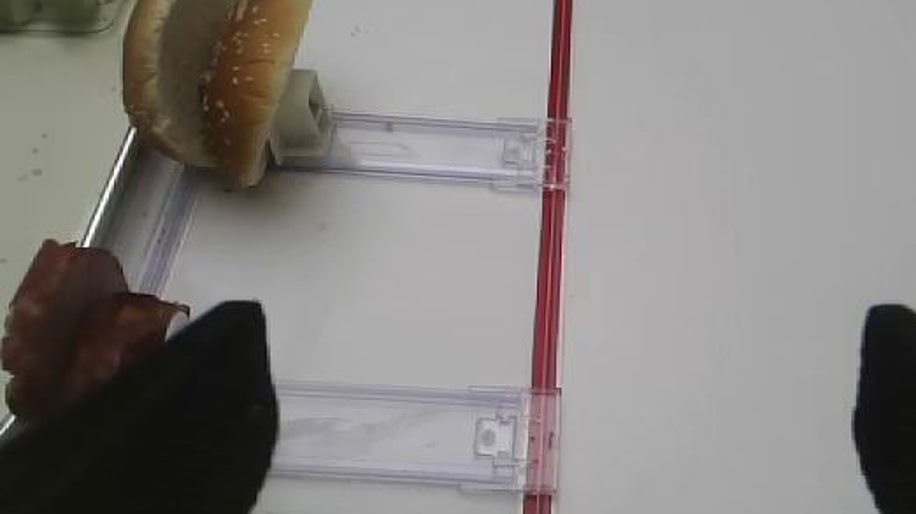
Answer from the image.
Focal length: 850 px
<question>In a straight line, how far is the seeded bun at (255, 55) from the fingertips? No need to be exact. Use a full sentence.</question>
<answer>The Euclidean distance from the gripper fingertips to the seeded bun at (255, 55) is 10 inches.</answer>
<question>Compute the distance from the fingertips to the red strip at (548, 313). No need to be exact. Reply in plain English.</question>
<answer>Straight-line range from the fingertips to the red strip at (548, 313): 10 inches.</answer>
